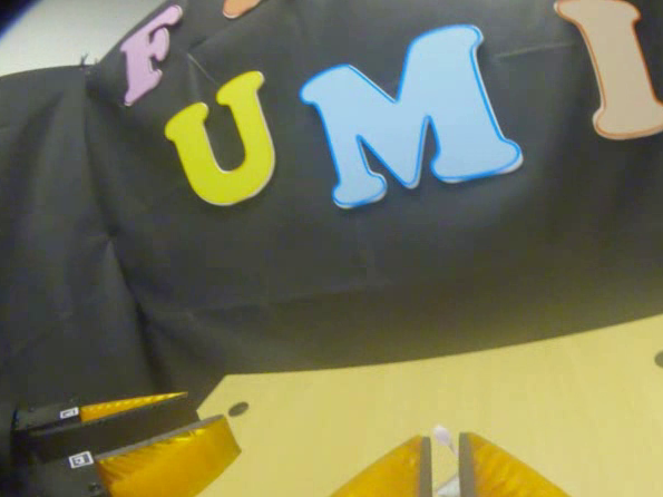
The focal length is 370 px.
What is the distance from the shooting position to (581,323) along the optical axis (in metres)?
0.532

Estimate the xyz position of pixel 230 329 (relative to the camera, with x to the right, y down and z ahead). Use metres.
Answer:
(-0.269, 0.221, 0.876)

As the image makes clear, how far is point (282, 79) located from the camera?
2.072 feet

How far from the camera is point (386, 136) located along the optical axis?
57.5 cm

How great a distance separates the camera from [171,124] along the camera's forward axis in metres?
0.775

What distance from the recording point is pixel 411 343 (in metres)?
0.685

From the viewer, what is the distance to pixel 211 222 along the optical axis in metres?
0.792

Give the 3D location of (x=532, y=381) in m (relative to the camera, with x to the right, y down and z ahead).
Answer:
(0.309, 0.241, 0.465)

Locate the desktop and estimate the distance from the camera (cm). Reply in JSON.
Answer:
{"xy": [616, 410], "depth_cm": 32.1}

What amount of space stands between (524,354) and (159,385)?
91.9 centimetres

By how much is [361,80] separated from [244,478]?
775 millimetres

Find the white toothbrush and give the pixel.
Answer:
(444, 435)

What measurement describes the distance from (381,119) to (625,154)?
0.414 metres

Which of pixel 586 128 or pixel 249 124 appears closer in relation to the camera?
pixel 586 128

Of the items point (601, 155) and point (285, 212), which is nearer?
point (601, 155)

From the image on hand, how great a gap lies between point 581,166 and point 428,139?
0.835ft

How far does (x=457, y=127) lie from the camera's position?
0.519 metres

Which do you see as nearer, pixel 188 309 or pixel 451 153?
pixel 451 153

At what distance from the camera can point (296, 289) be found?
2.470 feet
